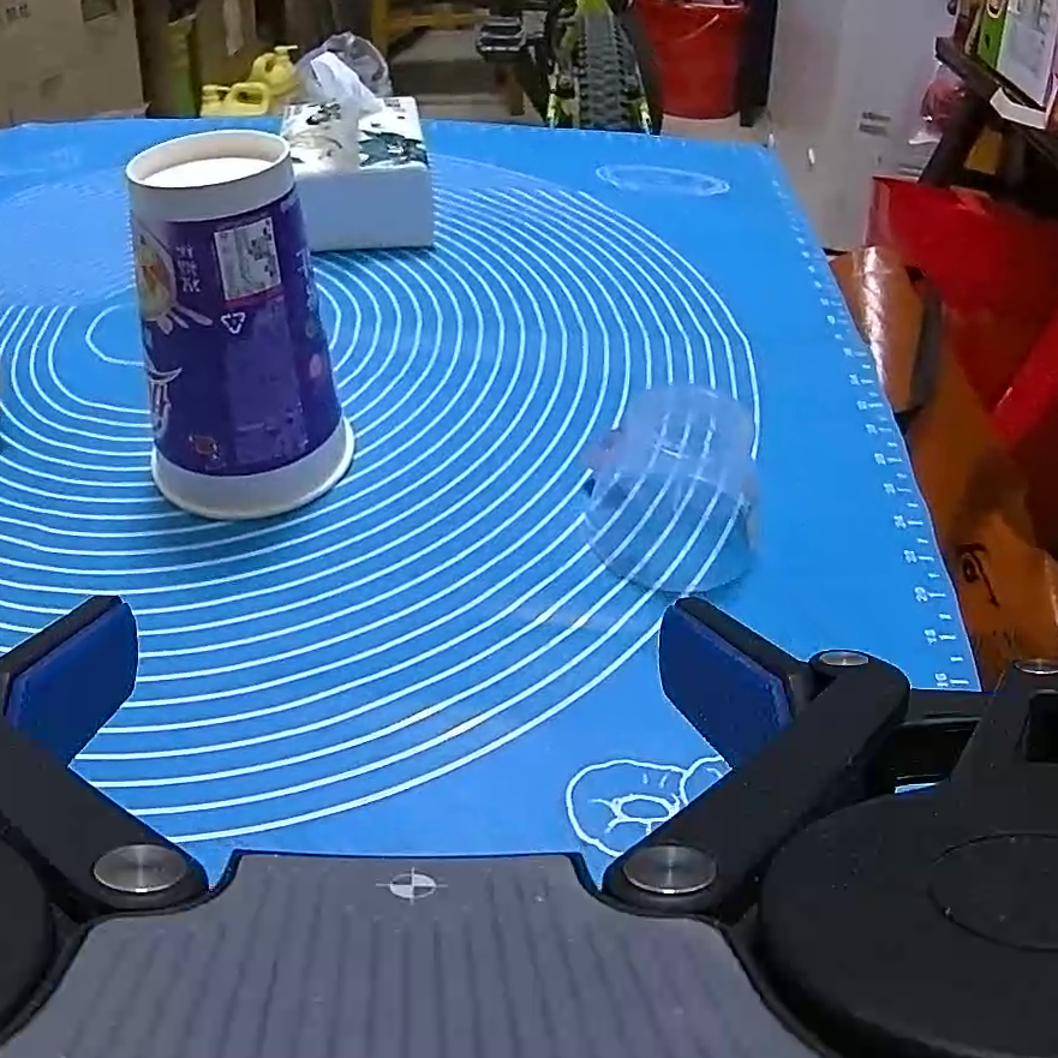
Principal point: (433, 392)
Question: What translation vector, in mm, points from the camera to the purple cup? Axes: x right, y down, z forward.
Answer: (-56, 10, 304)

